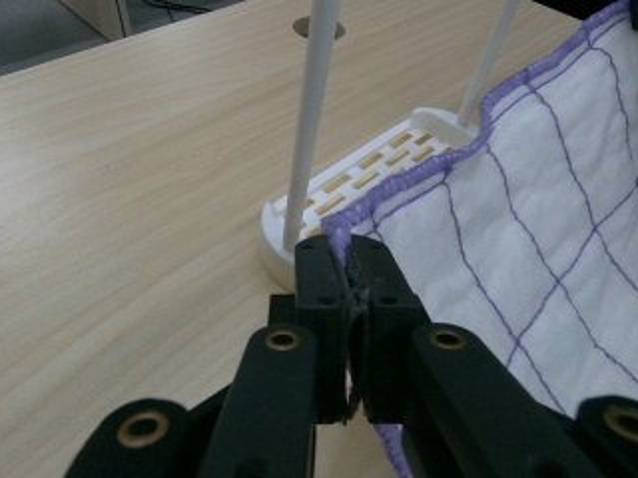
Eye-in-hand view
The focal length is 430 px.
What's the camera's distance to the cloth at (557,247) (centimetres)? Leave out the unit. 21.3
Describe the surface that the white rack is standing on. A light wood-grain tabletop
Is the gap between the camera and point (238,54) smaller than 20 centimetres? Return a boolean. false
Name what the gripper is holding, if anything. The corner of a cloth
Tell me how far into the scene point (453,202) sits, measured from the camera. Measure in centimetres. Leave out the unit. 17.4
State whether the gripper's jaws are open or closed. Closed
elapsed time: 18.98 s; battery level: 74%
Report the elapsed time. The elapsed time is 18.98 s.
